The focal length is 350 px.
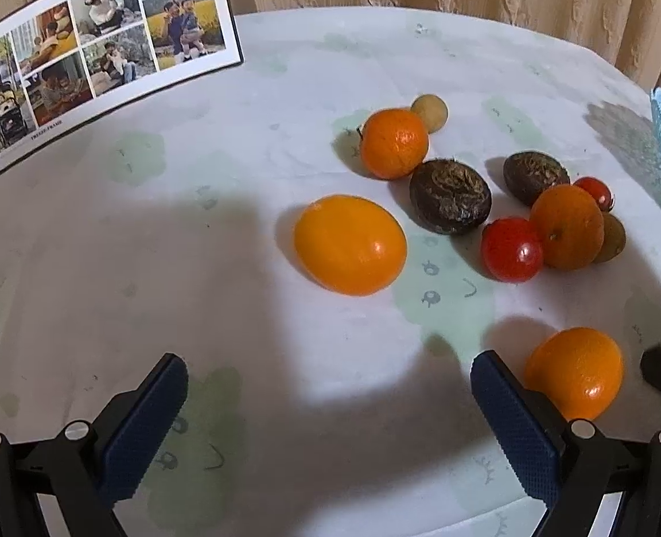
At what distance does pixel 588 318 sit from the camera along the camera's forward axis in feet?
0.462

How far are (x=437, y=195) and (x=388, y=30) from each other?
0.330 metres

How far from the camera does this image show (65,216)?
0.189 meters

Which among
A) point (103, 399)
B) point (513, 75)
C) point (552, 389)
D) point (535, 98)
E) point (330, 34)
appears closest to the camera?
point (552, 389)

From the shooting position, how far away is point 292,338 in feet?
0.464

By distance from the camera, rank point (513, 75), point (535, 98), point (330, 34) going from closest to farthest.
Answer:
point (535, 98) → point (513, 75) → point (330, 34)

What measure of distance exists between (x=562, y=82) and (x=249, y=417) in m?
0.447

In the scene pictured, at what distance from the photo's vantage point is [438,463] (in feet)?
0.362

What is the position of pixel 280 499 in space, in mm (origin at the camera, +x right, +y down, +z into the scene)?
(-17, 81, 104)

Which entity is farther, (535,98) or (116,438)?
(535,98)

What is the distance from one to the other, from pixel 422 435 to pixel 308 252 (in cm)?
8.4

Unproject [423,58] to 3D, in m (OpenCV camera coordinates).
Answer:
(0.097, -0.216, 0.312)

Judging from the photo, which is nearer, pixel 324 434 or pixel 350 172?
pixel 324 434

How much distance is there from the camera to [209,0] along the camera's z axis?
0.260 m

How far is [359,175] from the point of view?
7.85 inches

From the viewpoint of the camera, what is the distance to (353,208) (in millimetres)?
139

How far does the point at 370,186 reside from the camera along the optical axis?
0.637 feet

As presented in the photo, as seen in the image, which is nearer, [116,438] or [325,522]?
[116,438]

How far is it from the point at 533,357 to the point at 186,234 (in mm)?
171

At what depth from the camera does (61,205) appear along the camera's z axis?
0.642 ft

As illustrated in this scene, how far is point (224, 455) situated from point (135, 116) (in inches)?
11.21

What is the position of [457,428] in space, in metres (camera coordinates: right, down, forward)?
(0.048, 0.060, 0.118)

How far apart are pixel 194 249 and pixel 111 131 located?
0.183 meters
